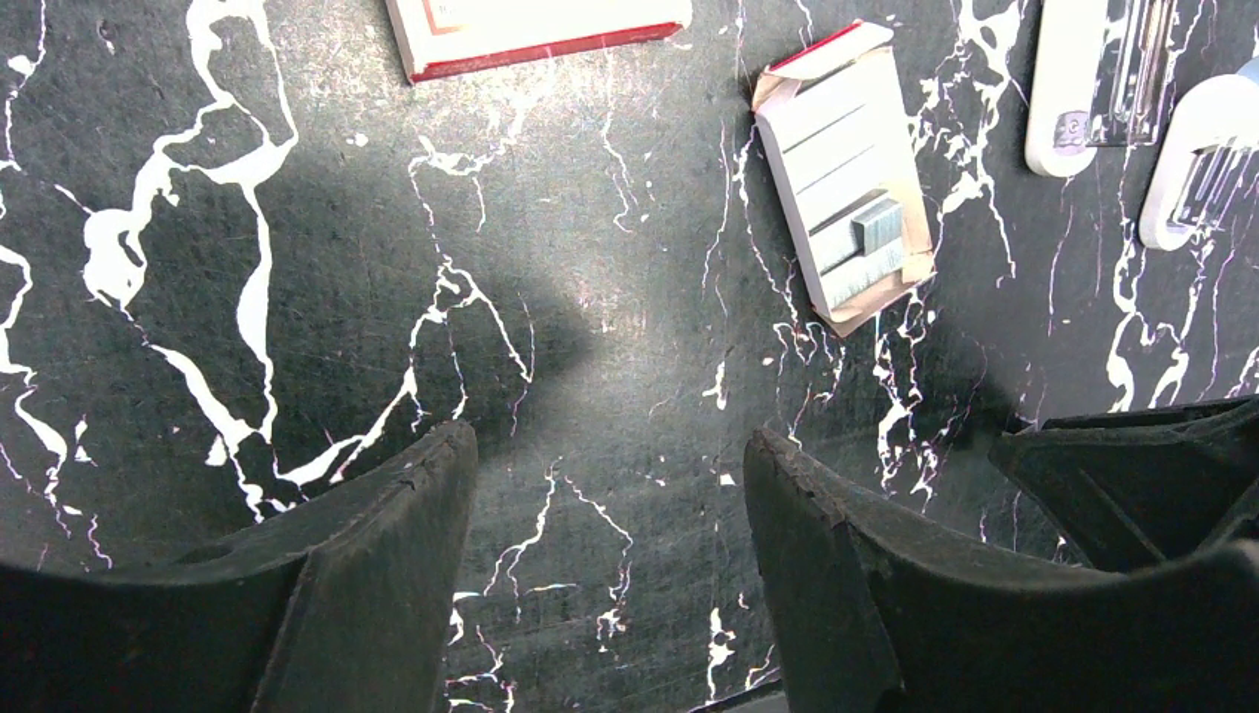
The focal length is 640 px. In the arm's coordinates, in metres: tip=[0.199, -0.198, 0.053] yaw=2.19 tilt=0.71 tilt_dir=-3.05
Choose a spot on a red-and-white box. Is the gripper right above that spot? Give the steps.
Red-and-white box: pixel (460, 36)
Where the gripper would land: (553, 388)
Error right in the image ≈ -0.024 m
Error up in the image ≈ 0.088 m
Image right, in the arm's axes = (cos(yaw), sin(yaw)) = (cos(2.19), sin(2.19)) = (-0.580, 0.814)
Image up, in the arm's axes = (-sin(yaw), cos(yaw)) = (-0.814, -0.580)
Move = error right × image right + error up × image up = -0.024 × (-0.580, 0.814) + 0.088 × (-0.814, -0.580) = (-0.058, -0.071) m
Goal = tip + move = (0.199, -0.198) + (-0.058, -0.071) = (0.141, -0.269) m
Distance to move = √((-0.058)² + (-0.071)²) = 0.092 m
Lined up (within 0.02 m)? 0.092 ≥ 0.02, so no
